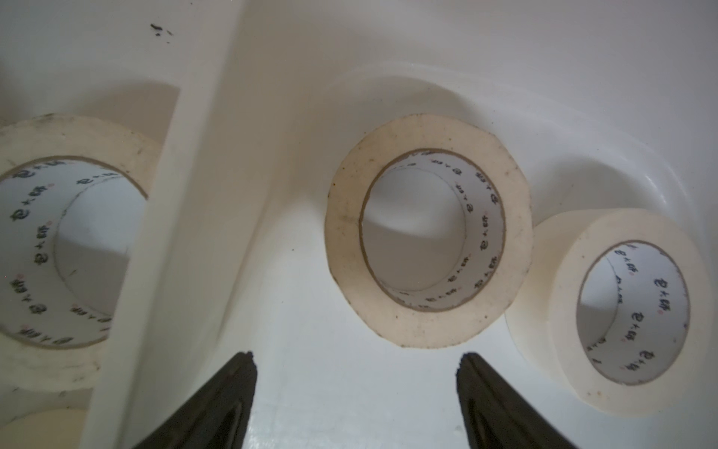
Operator: Is the surface at 519,124 at less than 40 cm from the camera? Return a boolean.
Robot: True
Operator: Please tell me whether the surface at 365,289 or the surface at 574,143 is farther from the camera.
Robot: The surface at 574,143.
Operator: How far does the surface at 494,400 lie from the point of view of this shot?
Robot: 7.1 cm.
Operator: How far into the scene is the surface at 604,225, counting from the camera?
Robot: 14.3 cm.
